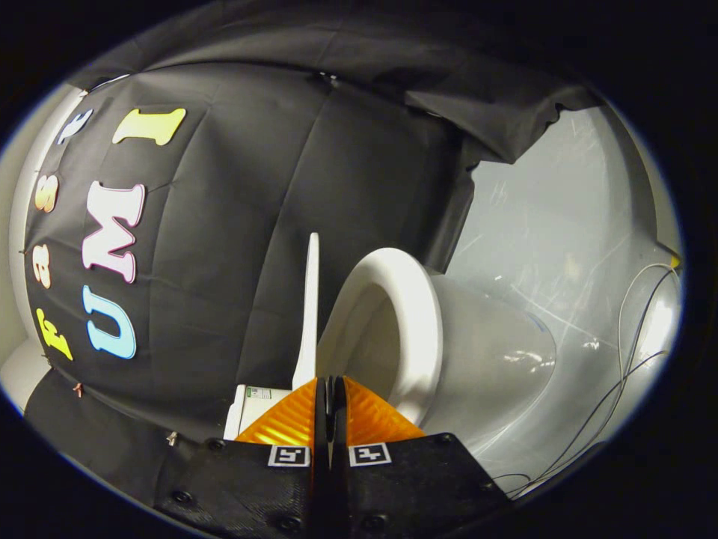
Question: How far apart, point to point, are pixel <169, 340> and pixel <509, 221>? I need it in centimeters.
Answer: 115.8 cm

Question: what depth is pixel <384, 122> at
I need it in centimeters.
Answer: 64.7 cm

Question: In three-dimensional space, how far apart are pixel <278, 331> and pixel <384, 122>? I need it in centimeters.
Answer: 83.3 cm

Question: Let me know the depth of pixel <169, 340>. I need it in centimeters.
Answer: 61.7 cm

Question: What distance is pixel <377, 199> from the camera at? I need it in centimeters.
Answer: 69.7 cm

